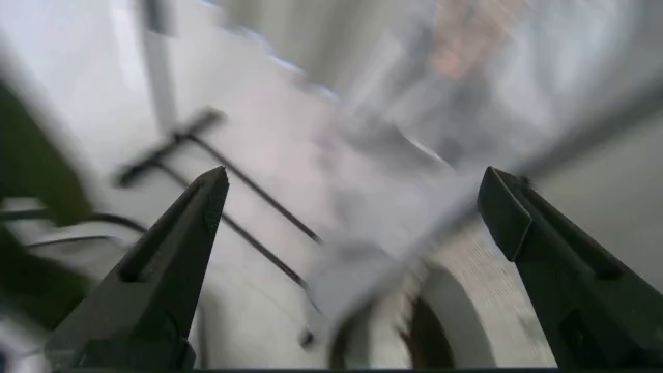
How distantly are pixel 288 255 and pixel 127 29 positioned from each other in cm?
103.8

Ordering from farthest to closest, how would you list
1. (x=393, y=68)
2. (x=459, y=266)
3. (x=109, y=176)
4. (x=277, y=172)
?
(x=277, y=172) > (x=109, y=176) > (x=459, y=266) > (x=393, y=68)

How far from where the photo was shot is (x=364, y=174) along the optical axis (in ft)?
1.611

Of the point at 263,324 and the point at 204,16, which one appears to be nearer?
the point at 263,324

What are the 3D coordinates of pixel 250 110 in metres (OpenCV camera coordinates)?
(-0.296, -0.285, 1.259)

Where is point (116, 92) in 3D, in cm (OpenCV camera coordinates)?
(-71.6, -31.4, 111.3)

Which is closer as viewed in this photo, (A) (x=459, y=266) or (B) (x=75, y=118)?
(A) (x=459, y=266)

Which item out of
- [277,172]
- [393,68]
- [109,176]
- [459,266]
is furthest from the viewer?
[277,172]

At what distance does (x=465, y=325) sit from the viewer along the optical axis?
34.61 inches

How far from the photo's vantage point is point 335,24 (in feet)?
3.674

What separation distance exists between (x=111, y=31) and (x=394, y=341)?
54.77 inches

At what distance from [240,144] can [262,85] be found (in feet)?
0.981

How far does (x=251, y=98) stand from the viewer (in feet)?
4.208

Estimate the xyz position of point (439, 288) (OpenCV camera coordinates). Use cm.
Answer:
(30.4, 28.1, 90.5)

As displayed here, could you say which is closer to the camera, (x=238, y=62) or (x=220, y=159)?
(x=220, y=159)

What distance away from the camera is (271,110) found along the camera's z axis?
1.287 metres

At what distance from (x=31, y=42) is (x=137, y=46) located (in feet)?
1.017

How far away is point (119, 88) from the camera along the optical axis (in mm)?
1122

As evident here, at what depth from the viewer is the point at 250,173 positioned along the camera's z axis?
1.140 meters

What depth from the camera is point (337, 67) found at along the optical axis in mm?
1278

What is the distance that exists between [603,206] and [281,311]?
3.570 feet

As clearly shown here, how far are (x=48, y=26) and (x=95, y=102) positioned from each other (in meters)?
0.353

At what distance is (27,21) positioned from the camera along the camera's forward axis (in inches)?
44.08
